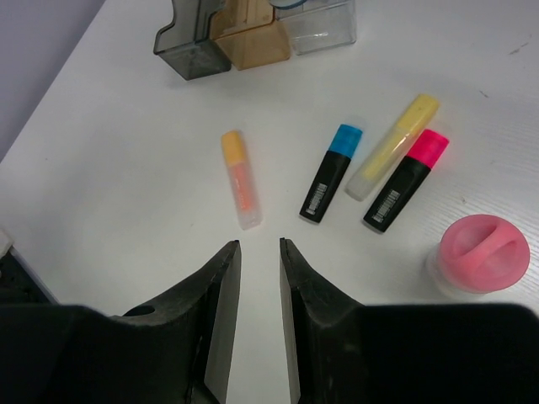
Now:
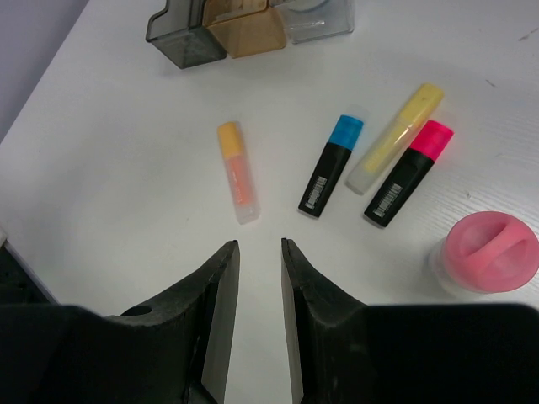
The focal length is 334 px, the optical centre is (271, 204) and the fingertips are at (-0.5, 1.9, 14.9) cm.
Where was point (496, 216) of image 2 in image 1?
[487, 218]
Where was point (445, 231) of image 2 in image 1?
[441, 235]
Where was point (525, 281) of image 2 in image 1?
[515, 280]
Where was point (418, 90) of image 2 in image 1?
[414, 100]
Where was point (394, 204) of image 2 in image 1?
[392, 210]
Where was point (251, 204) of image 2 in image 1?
[253, 210]
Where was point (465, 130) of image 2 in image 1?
[460, 139]
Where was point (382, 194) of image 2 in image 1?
[381, 200]
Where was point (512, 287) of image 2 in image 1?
[503, 286]
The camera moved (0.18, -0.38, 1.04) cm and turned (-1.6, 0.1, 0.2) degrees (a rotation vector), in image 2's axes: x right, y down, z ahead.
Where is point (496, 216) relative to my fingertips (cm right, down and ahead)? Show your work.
Match in image 1: (487, 218)
Lens distortion: small
Corrected for the turn = (487, 218) rotated by (1.6, -0.1, -0.2) degrees = (486, 208)
Shift in x = 486 − 496 = -10 px
Pixels from centre = 486 − 271 = 215 px
Depth = (focal length × move right − pixels from centre × move ahead) ÷ shift = (334 × 0.18 − 215 × 1.04) ÷ (-10) = (60.12 − 223.6) ÷ (-10) = -163.48 ÷ (-10) = 16.3 cm
Right of the camera ≈ 11.1 cm
Down from the camera ≈ 0.6 cm
Offset = (right, down, depth) − fingertips = (11.1, 0.6, 16.3) − (-0.5, 1.9, 14.9) = (11.6, -1.3, 1.4) cm
Would closing now pinch that exact spot? no
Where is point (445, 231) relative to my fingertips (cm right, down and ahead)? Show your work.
Match in image 1: (441, 235)
Lens distortion: small
Corrected for the turn = (441, 235) rotated by (1.6, -0.1, -0.2) degrees = (440, 225)
Shift in y = 225 − 231 = -6 px, too small to triangulate
Depth by eye ≈ 28.4 cm
Right of the camera ≈ 15.0 cm
Down from the camera ≈ 2.4 cm
Offset = (right, down, depth) − fingertips = (15.0, 2.4, 28.4) − (-0.5, 1.9, 14.9) = (15.5, 0.5, 13.5) cm
Would closing now pinch that exact spot? no
